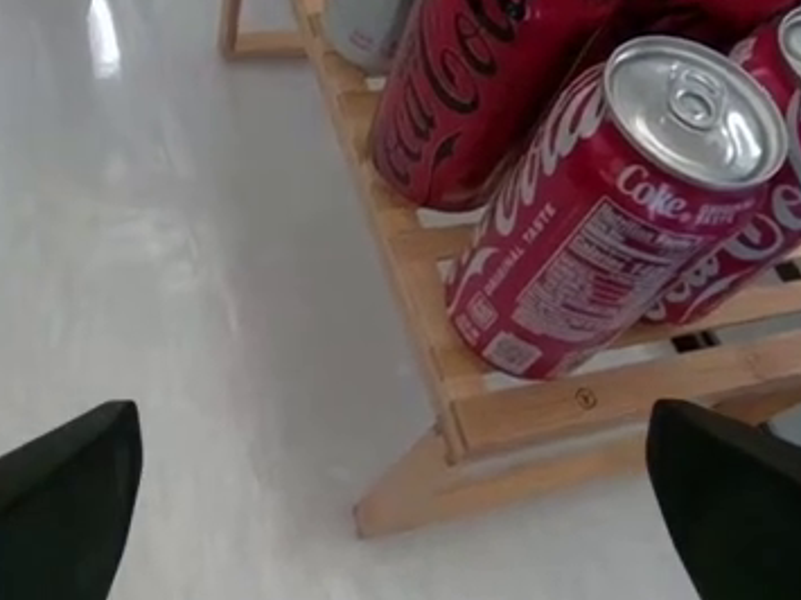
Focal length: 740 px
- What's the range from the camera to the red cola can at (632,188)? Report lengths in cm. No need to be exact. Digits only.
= 20
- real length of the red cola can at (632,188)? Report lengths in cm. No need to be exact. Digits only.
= 13
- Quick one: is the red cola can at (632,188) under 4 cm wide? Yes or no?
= no
